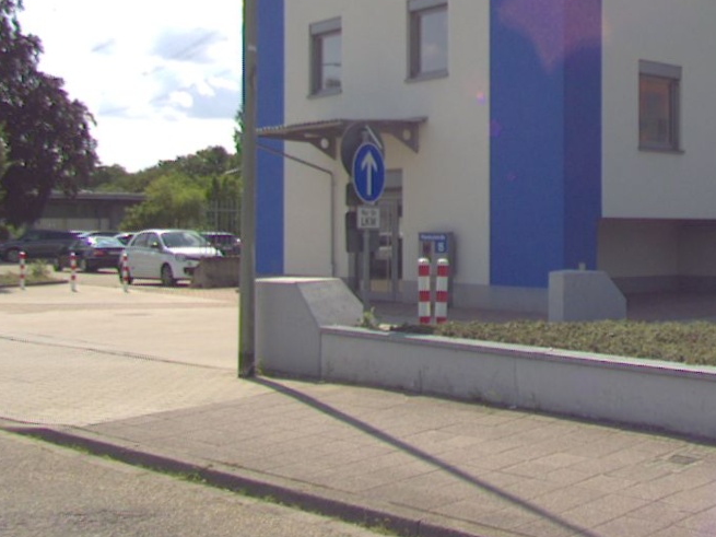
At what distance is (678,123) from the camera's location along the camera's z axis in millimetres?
25047

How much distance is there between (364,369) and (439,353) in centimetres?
110

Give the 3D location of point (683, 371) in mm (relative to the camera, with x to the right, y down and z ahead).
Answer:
(2207, 680, 7184)

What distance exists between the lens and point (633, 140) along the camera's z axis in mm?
19978

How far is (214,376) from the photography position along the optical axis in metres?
10.9

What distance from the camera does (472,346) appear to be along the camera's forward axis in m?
8.94

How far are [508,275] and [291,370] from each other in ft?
32.2

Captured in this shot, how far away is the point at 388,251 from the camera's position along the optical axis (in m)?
27.3

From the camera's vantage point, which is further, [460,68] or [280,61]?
[280,61]

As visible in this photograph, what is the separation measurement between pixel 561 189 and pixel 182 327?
6.87 meters

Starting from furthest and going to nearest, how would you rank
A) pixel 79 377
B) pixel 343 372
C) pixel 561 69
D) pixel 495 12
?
pixel 495 12 > pixel 561 69 > pixel 79 377 > pixel 343 372

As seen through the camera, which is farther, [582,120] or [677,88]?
[677,88]

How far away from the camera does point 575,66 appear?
19050 millimetres

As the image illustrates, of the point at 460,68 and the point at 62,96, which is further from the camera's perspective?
the point at 62,96

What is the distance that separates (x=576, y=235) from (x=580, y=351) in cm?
1147

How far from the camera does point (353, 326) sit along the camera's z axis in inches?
401

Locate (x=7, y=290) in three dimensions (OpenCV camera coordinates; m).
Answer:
(-8.21, 0.46, 27.66)

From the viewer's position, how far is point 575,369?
801 centimetres

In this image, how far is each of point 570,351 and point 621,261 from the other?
53.7 ft

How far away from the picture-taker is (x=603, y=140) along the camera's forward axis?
19546 millimetres

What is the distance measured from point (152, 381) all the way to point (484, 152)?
11139mm

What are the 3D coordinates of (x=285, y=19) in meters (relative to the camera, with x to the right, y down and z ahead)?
(-1.65, -5.82, 26.40)

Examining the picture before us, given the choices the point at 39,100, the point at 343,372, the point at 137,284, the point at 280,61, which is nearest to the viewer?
the point at 343,372
